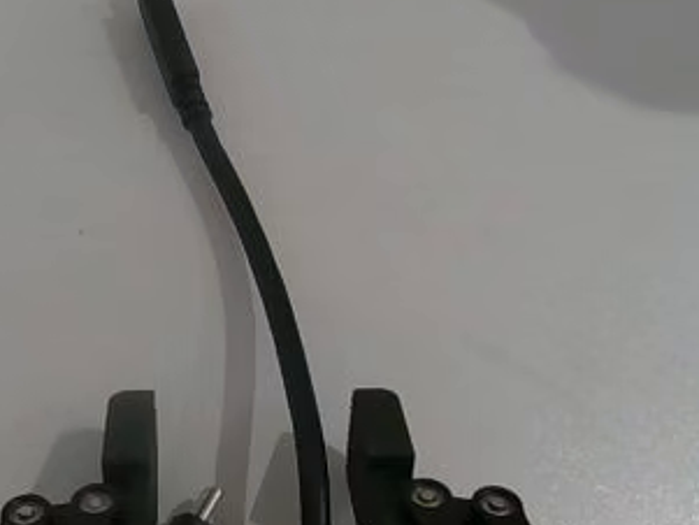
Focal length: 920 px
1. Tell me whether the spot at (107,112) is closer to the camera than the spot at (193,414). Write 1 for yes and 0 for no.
0
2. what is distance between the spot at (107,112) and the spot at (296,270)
About 5.5 centimeters, straight-line.
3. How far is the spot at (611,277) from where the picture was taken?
The spot at (611,277) sits about 19.9 centimeters away.
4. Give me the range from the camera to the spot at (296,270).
Roughly 18.6 centimeters.
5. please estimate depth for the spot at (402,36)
Roughly 22.4 centimeters from the viewpoint.
